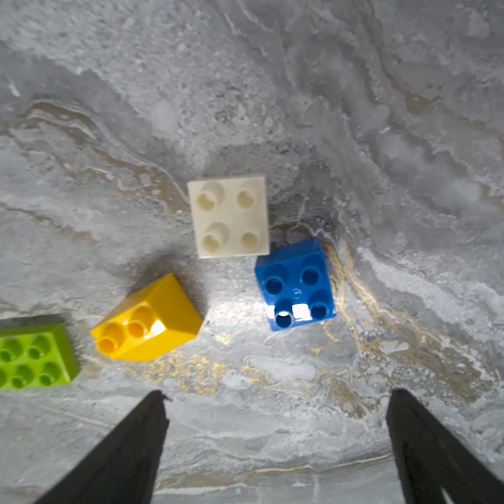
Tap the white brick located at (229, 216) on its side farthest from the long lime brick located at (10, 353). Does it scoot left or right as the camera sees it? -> Left.
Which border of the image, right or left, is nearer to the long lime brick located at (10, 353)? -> Left.
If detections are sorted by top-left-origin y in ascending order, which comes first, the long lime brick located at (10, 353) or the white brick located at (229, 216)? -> The white brick.
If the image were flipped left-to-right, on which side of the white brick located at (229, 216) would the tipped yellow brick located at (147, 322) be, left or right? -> Right.
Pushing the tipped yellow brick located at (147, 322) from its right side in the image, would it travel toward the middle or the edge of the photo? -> The edge.
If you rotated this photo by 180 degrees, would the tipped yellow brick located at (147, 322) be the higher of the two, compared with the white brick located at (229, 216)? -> Yes.
